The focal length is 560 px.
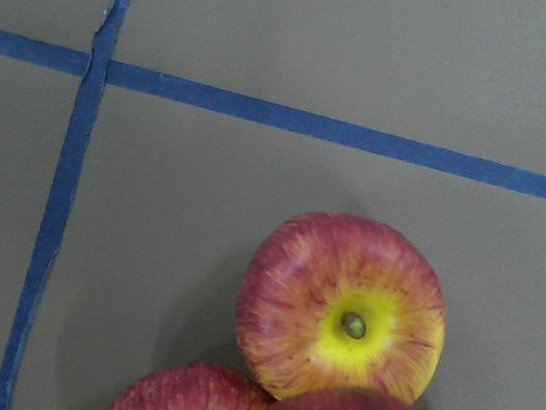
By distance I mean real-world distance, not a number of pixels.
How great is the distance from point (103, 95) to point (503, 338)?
19.0 centimetres

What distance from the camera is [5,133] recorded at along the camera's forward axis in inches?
8.85

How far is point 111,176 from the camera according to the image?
0.731 ft

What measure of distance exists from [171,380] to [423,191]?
122mm

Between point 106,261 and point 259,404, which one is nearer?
point 259,404

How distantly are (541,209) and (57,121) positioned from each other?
7.89 inches

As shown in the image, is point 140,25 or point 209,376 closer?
point 209,376

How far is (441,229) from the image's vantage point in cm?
22.7

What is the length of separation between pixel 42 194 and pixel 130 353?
0.070 meters

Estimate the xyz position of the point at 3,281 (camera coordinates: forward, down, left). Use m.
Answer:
(0.222, 0.029, 0.103)

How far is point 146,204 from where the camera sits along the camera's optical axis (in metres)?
0.223

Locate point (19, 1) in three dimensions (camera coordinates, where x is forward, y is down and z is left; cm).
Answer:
(22.6, -8.0, 9.9)

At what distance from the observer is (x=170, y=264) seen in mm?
223

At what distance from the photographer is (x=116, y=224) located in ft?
0.730

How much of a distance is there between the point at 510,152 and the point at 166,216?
14.4 cm

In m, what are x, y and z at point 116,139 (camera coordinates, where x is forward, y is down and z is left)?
(0.223, -0.026, 0.061)

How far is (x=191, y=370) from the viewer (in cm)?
18.6

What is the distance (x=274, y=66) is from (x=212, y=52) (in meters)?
0.025

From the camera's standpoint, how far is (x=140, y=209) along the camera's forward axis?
22.3cm

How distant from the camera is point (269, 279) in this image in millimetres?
168
